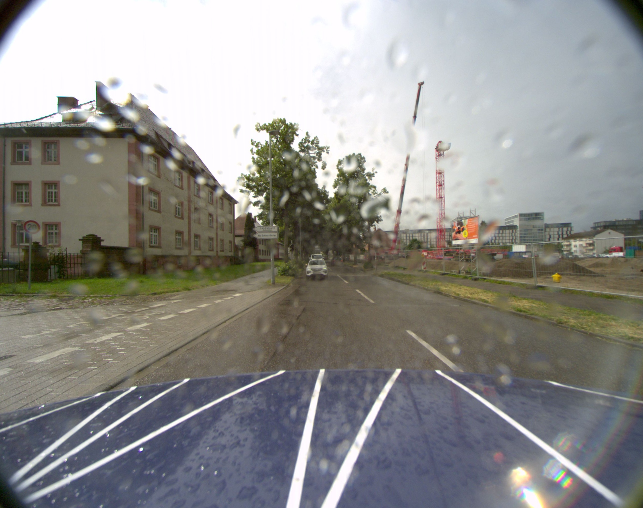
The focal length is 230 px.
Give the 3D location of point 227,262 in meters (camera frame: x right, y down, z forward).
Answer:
(-15.70, 1.02, 37.35)

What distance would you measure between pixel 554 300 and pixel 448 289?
3.40m

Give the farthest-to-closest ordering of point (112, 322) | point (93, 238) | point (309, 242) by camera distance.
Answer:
point (309, 242), point (93, 238), point (112, 322)

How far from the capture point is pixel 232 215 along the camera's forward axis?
39722mm

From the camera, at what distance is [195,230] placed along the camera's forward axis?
90.1ft

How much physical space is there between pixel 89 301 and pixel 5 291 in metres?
4.55

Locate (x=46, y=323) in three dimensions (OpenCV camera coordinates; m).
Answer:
(-7.39, 1.78, 6.04)

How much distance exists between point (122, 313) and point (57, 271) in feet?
36.6

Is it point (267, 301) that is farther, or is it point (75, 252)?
point (75, 252)

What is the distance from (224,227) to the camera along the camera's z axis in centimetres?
3618

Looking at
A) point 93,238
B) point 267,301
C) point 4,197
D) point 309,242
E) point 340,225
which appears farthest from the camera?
point 309,242

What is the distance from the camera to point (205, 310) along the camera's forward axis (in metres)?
7.01

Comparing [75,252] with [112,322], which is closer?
[112,322]

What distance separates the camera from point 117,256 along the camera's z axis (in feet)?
53.6

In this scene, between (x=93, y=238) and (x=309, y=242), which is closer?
(x=93, y=238)

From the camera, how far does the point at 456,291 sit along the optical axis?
382 inches

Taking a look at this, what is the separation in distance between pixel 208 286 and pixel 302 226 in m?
28.6

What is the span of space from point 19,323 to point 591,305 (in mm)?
16286

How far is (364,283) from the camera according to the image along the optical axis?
46.0 feet

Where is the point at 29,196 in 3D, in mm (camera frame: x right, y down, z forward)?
(-25509, -5178, 19616)

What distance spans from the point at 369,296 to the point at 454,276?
936 cm

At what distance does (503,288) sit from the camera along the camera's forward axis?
424 inches

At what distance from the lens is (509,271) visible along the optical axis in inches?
1443
